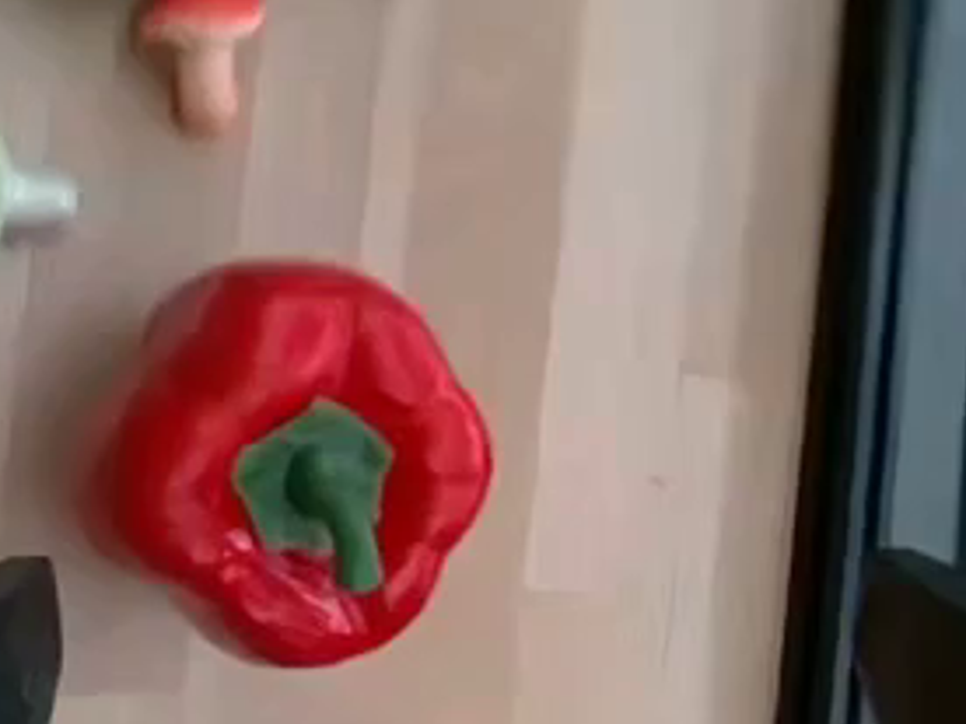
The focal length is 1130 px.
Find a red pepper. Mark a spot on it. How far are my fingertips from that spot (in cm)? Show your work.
Where the fingertips would meet: at (436, 624), depth ≈ 10.9 cm
Red pepper: at (292, 459), depth ≈ 20.4 cm
Forward = object depth - fingertip depth = 20.4 - 10.9 = 9.5 cm
Right of the fingertips ≈ -1.7 cm
Down from the fingertips ≈ -1.4 cm
Straight-line distance = sqrt(forward^2 + right^2 + down^2) = sqrt(9.5^2 + (-1.7)^2 + (-1.4)^2) = 9.8 cm
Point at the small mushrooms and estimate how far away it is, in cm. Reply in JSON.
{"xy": [204, 40], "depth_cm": 25.6}
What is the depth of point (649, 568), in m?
0.331
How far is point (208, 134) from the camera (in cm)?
27.4
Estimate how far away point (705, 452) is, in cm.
34.0
